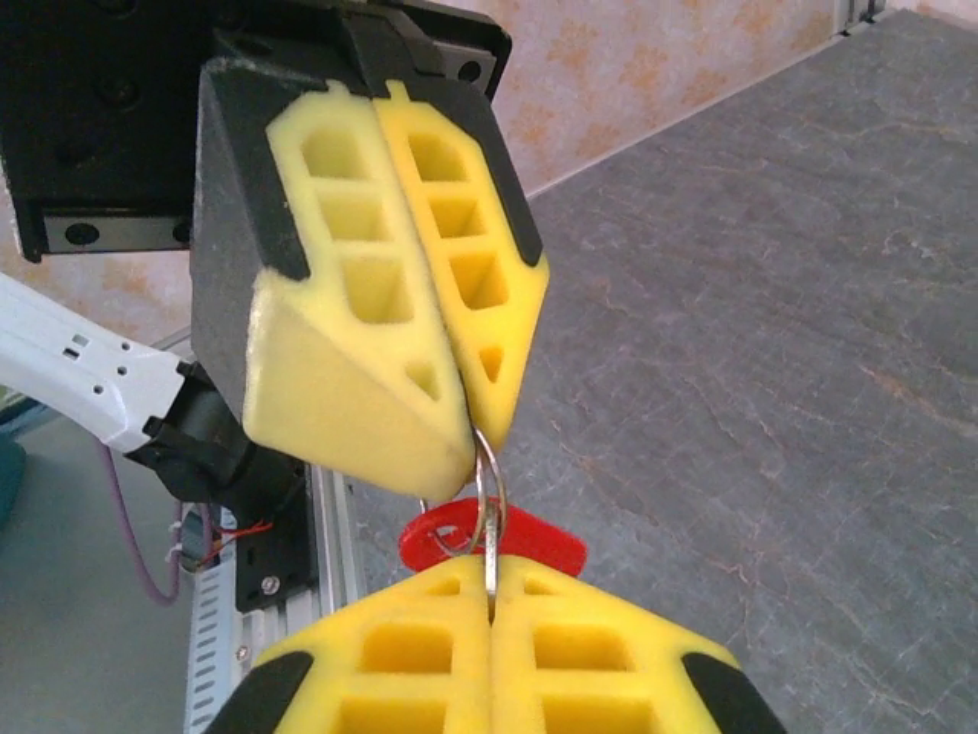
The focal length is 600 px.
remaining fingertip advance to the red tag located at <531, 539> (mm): 20
